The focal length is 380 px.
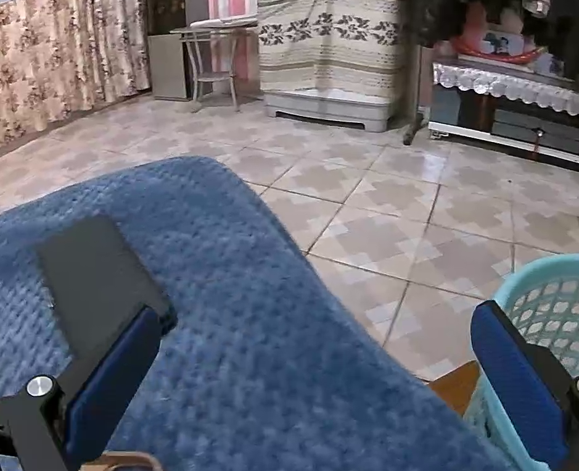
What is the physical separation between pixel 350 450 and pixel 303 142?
5.716 ft

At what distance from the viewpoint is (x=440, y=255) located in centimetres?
108.7

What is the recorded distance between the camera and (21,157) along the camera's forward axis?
187.0cm

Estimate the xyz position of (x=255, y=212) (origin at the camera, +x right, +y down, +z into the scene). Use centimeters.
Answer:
(-3.3, -2.3, 37.3)

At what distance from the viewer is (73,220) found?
33.5 centimetres

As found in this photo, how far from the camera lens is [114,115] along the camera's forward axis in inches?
94.69

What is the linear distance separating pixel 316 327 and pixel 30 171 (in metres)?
2.075

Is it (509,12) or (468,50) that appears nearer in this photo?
(509,12)

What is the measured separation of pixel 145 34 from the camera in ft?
8.178

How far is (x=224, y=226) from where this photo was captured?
336 mm

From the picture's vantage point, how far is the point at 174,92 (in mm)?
2580

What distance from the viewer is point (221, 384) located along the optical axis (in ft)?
0.684

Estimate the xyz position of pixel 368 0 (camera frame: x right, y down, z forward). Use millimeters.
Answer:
(367, -1116, 1542)

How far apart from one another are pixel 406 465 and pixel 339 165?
151.1 centimetres

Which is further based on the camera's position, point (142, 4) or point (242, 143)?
point (142, 4)

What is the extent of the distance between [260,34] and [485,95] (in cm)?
126.0

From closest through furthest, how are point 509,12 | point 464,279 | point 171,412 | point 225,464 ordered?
point 225,464 < point 171,412 < point 464,279 < point 509,12
